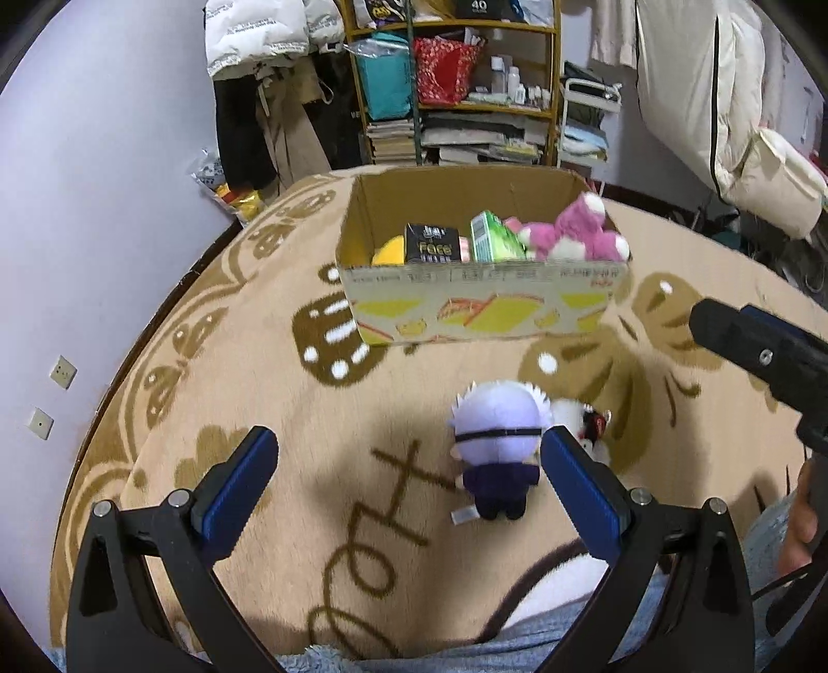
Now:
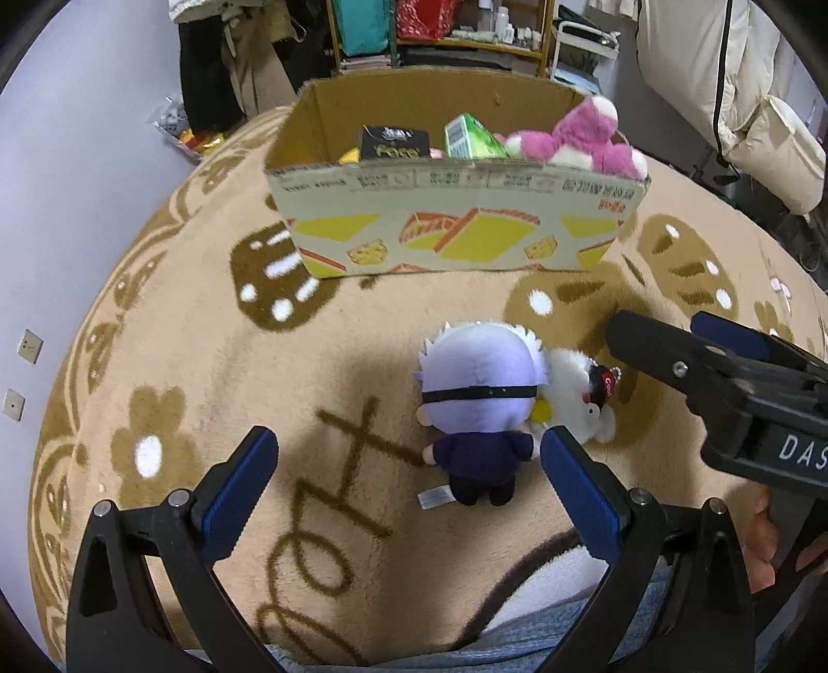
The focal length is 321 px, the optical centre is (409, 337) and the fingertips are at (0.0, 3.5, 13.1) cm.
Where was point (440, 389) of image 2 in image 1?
[467, 431]
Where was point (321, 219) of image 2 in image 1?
[377, 302]
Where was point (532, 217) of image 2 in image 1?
[538, 298]
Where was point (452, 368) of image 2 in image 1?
[477, 416]
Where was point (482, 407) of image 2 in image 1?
[499, 443]
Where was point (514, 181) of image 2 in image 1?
[523, 274]
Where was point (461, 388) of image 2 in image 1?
[483, 431]
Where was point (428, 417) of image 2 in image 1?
[459, 453]
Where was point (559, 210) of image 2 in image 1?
[559, 291]
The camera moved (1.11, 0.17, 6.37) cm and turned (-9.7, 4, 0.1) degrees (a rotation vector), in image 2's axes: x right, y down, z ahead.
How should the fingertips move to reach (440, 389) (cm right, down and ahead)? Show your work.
Match in image 1: (467, 431)
Lens distortion: too large to triangulate
Depth by eye: about 17.1 cm
Right of the camera = (x - centre x) * depth / focal length = (440 - 409) * 17.1 / 321 = 1.7 cm
Down from the camera = (y - centre y) * depth / focal length = (389 - 337) * 17.1 / 321 = 2.8 cm
Offset = (right, down, depth) - fingertips = (1.7, 2.8, 17.1) - (0.0, 3.5, 13.1) = (1.7, -0.7, 4.0) cm
Would closing now pinch that exact spot? no
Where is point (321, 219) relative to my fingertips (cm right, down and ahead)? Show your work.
Match in image 1: (377, 302)
Lens distortion: too large to triangulate
Depth by eye: about 17.9 cm
Right of the camera: about -5.4 cm
Down from the camera: about -7.2 cm
Offset = (right, down, depth) - fingertips = (-5.4, -7.2, 17.9) - (0.0, 3.5, 13.1) = (-5.4, -10.7, 4.8) cm
Would closing now pinch that exact spot? no
